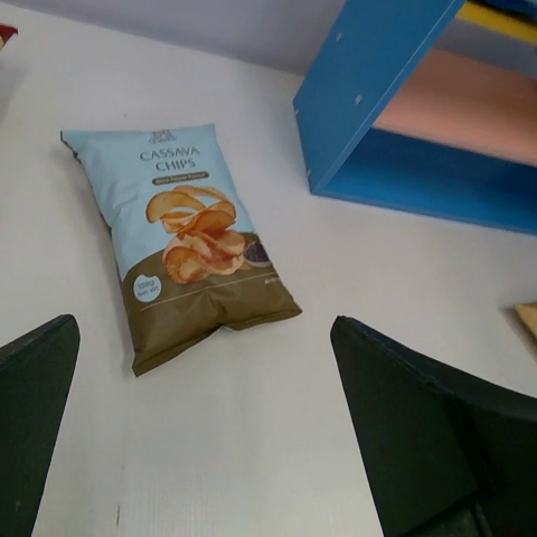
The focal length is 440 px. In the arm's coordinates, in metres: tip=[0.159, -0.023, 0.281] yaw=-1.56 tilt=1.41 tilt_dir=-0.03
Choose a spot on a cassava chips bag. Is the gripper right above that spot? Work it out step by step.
Cassava chips bag: pixel (196, 271)
Where the gripper would land: (125, 451)
Gap right in the image ≈ 0.043 m
Gap up in the image ≈ 0.155 m
Image right, in the arm's axes = (cos(yaw), sin(yaw)) = (cos(-1.56), sin(-1.56)) = (0.011, -1.000)
Image up, in the arm's axes = (-sin(yaw), cos(yaw)) = (1.000, 0.011)
Move = gap right × image right + gap up × image up = 0.043 × (0.011, -1.000) + 0.155 × (1.000, 0.011) = (0.155, -0.041) m
Goal = tip + move = (0.159, -0.023) + (0.155, -0.041) = (0.314, -0.064) m
Length of the move = √(0.155² + (-0.041)²) = 0.160 m
Lined up (within 0.02 m)? 0.160 ≥ 0.02, so no
